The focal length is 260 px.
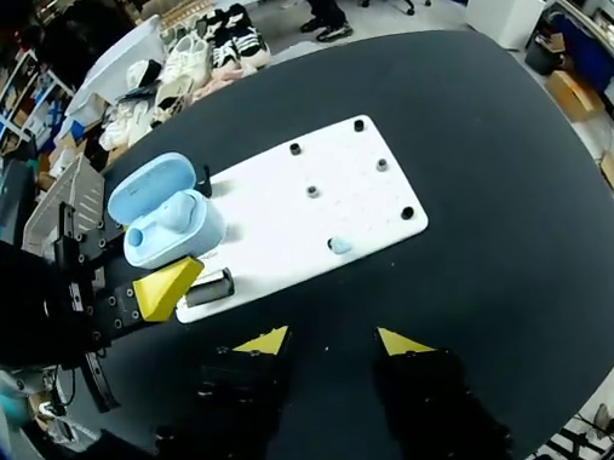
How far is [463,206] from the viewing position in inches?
9.63

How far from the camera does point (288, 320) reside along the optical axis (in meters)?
0.246

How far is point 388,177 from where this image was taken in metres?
0.262

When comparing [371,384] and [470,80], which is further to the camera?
[470,80]

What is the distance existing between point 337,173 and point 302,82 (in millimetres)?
176

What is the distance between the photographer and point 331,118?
0.307 metres

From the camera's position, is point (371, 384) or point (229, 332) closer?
point (371, 384)

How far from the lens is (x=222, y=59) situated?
684 mm

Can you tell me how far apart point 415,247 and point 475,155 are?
14.9cm

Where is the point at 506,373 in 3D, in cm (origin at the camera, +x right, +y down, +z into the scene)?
(21.5, 16.0, 18.3)

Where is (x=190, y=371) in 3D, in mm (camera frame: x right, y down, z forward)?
(-143, 165, 249)

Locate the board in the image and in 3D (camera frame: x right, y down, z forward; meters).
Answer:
(340,190), at (0.036, -0.042, 0.267)

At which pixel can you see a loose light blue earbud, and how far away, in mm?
[339, 246], 217 mm

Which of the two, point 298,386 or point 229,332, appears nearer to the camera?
point 298,386

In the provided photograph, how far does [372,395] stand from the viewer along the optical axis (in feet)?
0.690

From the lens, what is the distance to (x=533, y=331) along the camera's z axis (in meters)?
0.188

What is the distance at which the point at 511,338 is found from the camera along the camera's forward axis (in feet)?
0.635

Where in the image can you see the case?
(165, 220)

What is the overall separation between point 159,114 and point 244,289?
66.7 centimetres
